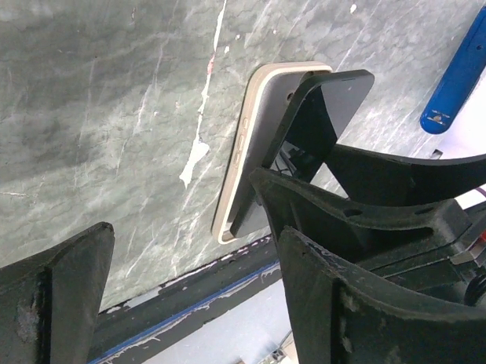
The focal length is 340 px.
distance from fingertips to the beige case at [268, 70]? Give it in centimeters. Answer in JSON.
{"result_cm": 12}
